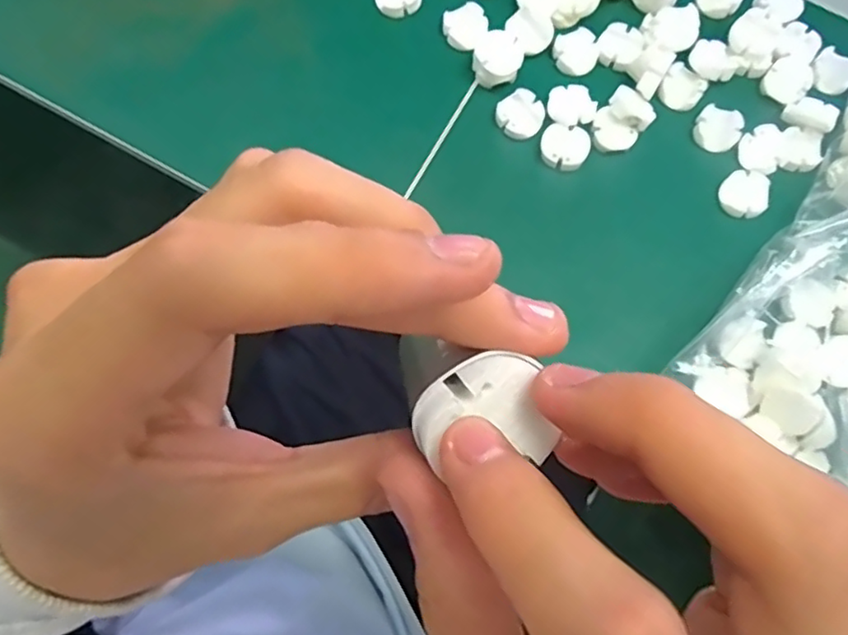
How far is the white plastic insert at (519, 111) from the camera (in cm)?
36.4
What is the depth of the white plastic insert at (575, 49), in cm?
37.4
